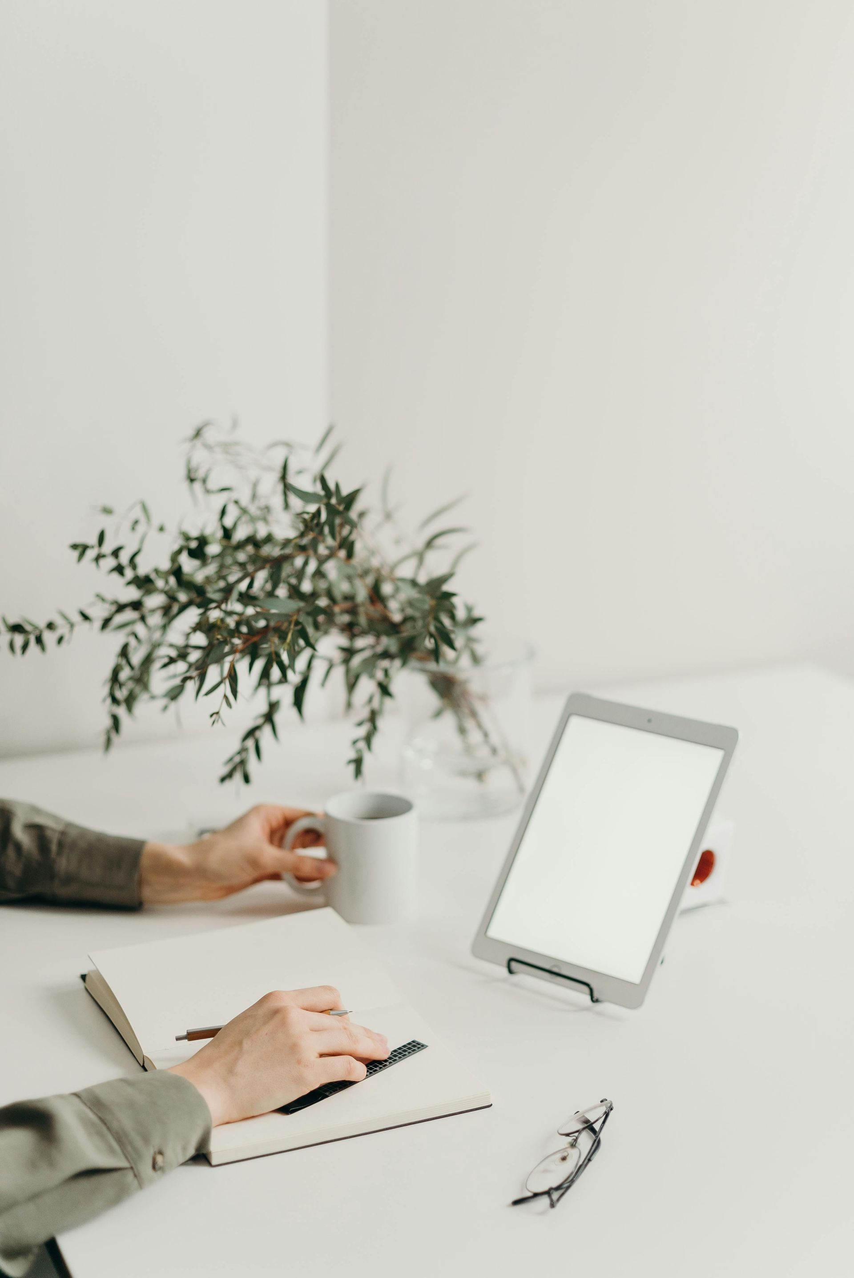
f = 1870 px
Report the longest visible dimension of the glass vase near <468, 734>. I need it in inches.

6.3 inches

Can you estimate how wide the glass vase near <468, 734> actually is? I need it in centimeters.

11.1 centimeters

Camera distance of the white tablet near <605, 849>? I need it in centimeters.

133.9 centimeters

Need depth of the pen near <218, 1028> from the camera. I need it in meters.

1.221 meters

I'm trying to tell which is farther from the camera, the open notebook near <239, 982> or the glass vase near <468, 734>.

the glass vase

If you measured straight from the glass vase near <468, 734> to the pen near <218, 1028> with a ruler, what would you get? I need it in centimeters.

51.2 centimeters

